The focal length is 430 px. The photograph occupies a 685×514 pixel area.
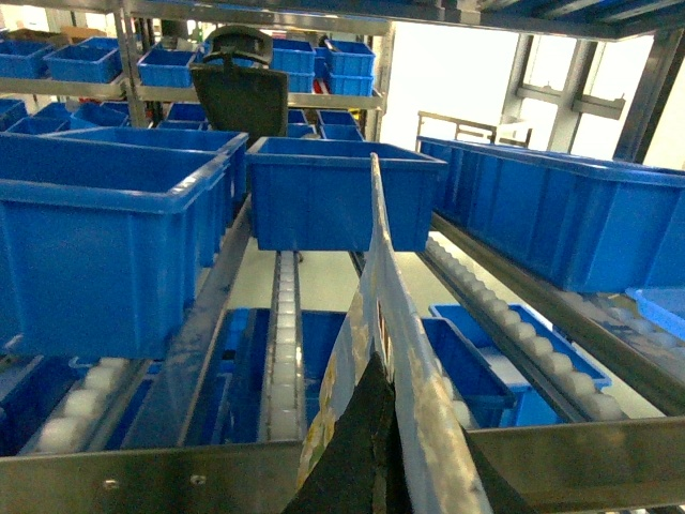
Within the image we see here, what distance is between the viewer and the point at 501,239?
2.606ft

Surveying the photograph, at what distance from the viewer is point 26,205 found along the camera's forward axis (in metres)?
0.353

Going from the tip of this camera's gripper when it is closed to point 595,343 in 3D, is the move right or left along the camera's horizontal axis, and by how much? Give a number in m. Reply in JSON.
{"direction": "right", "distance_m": 0.297}

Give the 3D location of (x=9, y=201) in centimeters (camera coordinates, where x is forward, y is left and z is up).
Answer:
(35.0, 28.0, 5.2)

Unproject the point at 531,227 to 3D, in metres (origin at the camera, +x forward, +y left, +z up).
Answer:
(0.698, -0.294, 0.062)

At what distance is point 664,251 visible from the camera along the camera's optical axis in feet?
1.884

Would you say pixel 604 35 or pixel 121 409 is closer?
pixel 121 409

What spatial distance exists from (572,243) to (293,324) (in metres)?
0.406

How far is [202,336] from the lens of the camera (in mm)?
445

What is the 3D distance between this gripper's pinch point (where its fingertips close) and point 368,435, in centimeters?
3.2

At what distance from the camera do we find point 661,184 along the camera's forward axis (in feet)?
1.763

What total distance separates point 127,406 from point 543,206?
61.4 cm

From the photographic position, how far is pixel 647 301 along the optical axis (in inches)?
22.73

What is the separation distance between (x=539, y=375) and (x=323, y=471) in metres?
0.498

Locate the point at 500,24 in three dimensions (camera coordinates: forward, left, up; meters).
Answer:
(0.981, -0.343, 0.555)

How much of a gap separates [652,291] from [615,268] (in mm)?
61

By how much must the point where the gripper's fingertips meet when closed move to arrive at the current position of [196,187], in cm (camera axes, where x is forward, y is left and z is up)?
(32.7, 16.3, 10.1)

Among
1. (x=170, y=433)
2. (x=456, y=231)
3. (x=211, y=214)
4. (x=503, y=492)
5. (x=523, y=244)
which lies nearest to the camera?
(x=503, y=492)

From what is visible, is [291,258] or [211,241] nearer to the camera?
[211,241]

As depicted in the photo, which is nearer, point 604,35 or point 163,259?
point 163,259

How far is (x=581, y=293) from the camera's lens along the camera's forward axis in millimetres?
616

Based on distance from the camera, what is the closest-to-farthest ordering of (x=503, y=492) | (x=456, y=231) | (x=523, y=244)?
1. (x=503, y=492)
2. (x=523, y=244)
3. (x=456, y=231)

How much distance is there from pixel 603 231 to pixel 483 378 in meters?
0.390

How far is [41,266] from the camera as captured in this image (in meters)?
0.376

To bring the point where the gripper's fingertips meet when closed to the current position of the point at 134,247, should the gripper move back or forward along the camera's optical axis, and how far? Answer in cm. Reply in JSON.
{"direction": "forward", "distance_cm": 27.9}

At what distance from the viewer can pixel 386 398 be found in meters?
0.078

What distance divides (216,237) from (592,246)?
1.726 feet
